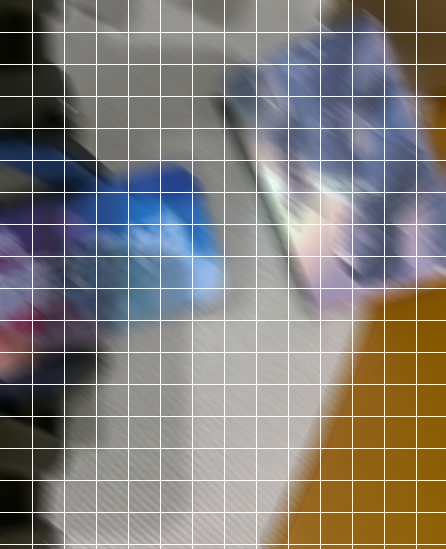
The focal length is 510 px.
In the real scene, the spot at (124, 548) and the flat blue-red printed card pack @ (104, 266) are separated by 4.3 inches, point to point.
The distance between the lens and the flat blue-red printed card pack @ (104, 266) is 5.1 inches.
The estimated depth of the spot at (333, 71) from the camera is 5.9 inches.
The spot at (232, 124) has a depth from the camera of 7.1 inches.
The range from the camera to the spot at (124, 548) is 6.6 inches.
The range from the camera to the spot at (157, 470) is 6.7 inches.
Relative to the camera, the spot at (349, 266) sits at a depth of 6.6 inches.
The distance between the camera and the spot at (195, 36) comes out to 6.9 inches.
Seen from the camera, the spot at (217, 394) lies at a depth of 7.0 inches.
